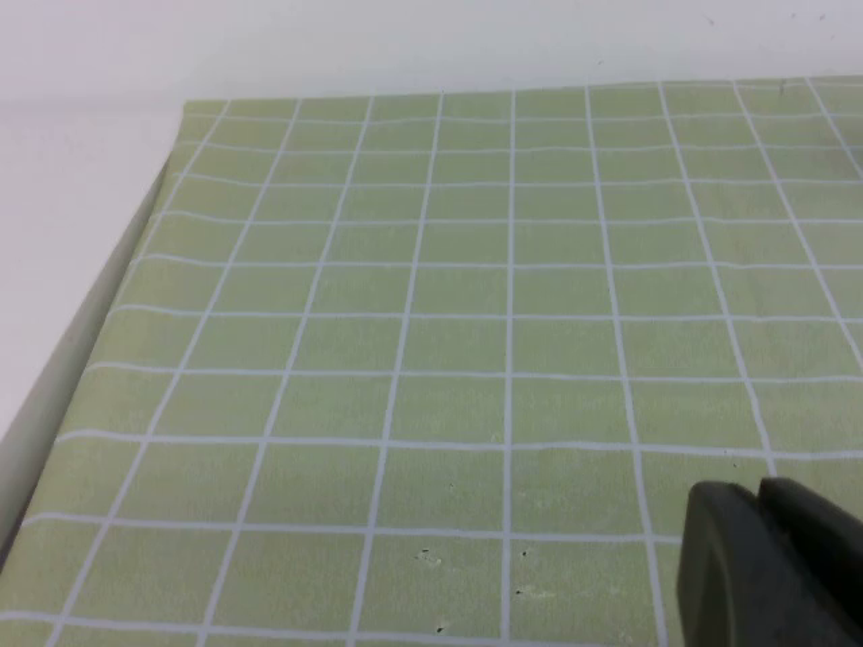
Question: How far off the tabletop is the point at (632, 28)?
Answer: 37 mm

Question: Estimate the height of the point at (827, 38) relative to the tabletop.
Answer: 24 mm

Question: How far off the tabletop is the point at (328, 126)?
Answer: 0 mm

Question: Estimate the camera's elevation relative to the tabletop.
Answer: 259 mm

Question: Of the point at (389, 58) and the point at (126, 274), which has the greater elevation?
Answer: the point at (389, 58)

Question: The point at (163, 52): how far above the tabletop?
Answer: 36 mm

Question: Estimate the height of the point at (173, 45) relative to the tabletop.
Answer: 41 mm

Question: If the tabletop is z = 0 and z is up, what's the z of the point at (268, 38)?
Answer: 43 mm

